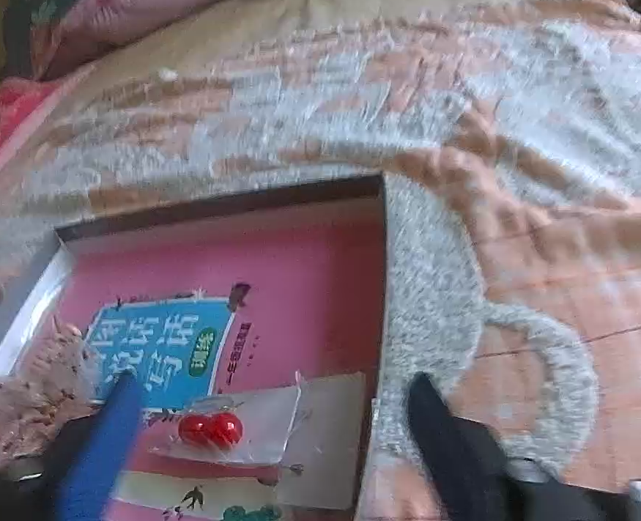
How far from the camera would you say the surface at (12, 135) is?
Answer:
It's 789 mm away.
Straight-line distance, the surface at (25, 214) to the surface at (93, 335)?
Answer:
~311 mm
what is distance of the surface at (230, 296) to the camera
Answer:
It's roughly 290 mm from the lens.
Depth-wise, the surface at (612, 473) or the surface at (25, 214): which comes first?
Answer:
Pretty sure it's the surface at (612, 473).
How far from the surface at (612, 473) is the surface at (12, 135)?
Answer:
They're about 1086 mm apart.
